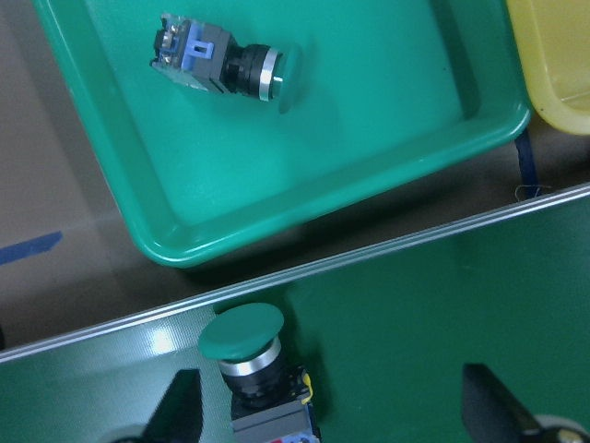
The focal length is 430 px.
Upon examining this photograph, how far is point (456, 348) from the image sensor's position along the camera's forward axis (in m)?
0.216

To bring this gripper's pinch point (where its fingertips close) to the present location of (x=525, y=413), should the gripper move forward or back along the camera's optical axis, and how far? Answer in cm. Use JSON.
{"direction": "back", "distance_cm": 4.8}

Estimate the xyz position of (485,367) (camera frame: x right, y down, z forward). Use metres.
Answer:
(0.060, 0.049, 0.139)

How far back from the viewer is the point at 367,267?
0.691 ft

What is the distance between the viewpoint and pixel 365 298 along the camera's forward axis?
0.694ft

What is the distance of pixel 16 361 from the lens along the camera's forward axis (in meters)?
0.199

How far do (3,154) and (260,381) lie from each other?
0.692ft

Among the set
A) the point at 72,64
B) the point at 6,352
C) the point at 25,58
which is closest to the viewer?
the point at 6,352

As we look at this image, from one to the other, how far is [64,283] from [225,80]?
164mm

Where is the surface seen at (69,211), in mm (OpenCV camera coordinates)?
(-144, -4, 266)

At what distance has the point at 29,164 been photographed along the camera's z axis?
0.861ft

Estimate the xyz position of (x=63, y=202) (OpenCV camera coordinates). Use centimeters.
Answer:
(-14.8, -1.0, 26.6)

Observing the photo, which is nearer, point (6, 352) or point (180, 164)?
point (6, 352)

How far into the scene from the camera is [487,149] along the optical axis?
0.253 m

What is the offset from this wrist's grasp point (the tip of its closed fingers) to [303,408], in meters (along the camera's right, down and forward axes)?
(-0.009, 0.028, 0.039)

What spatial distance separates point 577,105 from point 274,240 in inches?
8.12

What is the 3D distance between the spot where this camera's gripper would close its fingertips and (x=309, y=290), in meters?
0.056

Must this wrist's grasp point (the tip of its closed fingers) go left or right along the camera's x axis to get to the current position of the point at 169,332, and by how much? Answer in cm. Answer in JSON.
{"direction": "left", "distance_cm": 7.5}

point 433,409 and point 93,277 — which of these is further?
point 93,277

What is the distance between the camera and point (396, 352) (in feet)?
0.705

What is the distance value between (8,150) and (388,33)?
0.807 feet

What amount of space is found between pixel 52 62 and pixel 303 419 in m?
0.249

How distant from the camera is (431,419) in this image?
0.219 m

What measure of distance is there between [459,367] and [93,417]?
18.3cm

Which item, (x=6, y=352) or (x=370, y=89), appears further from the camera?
(x=370, y=89)

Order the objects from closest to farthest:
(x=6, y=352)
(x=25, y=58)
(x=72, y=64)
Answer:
(x=6, y=352) < (x=72, y=64) < (x=25, y=58)

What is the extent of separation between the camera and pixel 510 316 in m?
0.216
